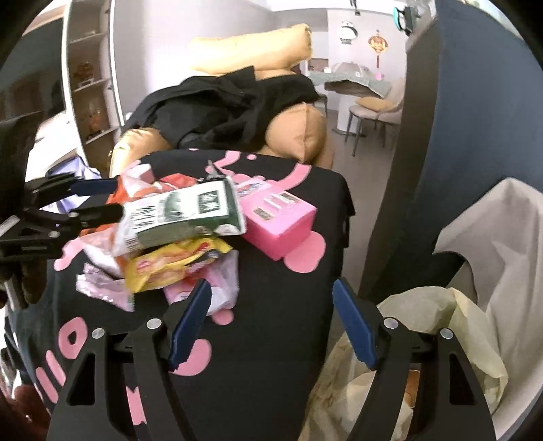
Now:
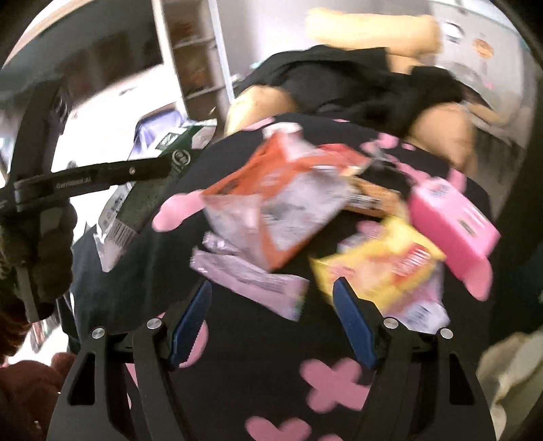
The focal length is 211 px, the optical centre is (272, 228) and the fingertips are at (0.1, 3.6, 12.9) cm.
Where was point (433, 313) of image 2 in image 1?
[215, 296]
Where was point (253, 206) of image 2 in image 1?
[107, 237]
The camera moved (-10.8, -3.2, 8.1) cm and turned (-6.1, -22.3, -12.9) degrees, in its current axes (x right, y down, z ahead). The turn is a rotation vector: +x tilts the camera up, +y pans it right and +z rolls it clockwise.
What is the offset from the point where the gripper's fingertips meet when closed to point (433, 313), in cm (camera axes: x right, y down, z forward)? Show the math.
Match in image 1: (215, 296)
Lens distortion: too large to triangulate
Estimated depth ~ 12.3 cm
Right of the camera ~ 13.2 cm
Down from the camera ~ 6.9 cm
From the fingertips = (right, down, depth) - fingertips = (13.2, 6.9, 12.3) - (0.1, 3.6, 12.9) = (13.1, 3.3, -0.6) cm
Is that point where the fingertips would close? no
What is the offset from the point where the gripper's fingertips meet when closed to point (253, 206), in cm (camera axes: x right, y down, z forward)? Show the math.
Match in image 1: (107, 237)
Lens distortion: too large to triangulate
Estimated depth ~ 18.8 cm
Right of the camera = (x - centre x) * depth / focal length = (253 - 272) * 18.8 / 211 = -1.7 cm
Down from the camera = (y - centre y) * depth / focal length = (206 - 228) * 18.8 / 211 = -2.0 cm
From the fingertips = (right, down, depth) - fingertips = (-1.7, -2.0, 18.8) - (0.1, 3.6, 12.9) = (-1.8, -5.6, 5.9) cm
Is that point where the fingertips would close? no
